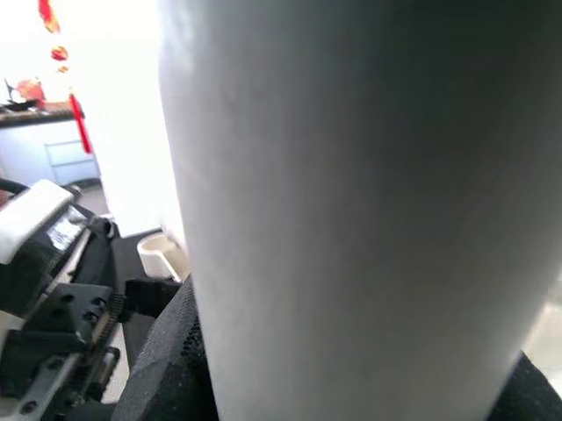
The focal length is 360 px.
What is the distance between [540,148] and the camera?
43 mm

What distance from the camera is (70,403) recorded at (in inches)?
5.79

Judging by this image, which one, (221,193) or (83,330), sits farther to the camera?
(83,330)

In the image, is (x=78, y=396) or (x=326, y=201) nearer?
(x=326, y=201)

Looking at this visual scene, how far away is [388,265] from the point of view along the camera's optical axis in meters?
0.048

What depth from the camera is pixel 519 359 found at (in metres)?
0.067

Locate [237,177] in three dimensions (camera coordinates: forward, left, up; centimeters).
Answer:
(4.9, 0.6, 0.4)

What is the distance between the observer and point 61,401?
14.3cm

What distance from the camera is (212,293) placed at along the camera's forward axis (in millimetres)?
60

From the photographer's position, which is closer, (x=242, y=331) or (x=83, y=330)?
(x=242, y=331)

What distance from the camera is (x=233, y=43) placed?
4.3 centimetres

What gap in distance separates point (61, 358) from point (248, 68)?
0.528 ft

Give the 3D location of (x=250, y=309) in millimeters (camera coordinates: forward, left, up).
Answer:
(56, 5, -16)

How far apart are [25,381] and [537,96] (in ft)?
0.618

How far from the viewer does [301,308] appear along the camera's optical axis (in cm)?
5.2

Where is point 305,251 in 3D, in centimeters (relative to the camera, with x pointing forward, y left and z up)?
(4.9, -0.3, -0.6)

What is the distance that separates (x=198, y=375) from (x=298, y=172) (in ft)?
0.147

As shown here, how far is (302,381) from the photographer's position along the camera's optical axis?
2.30 inches
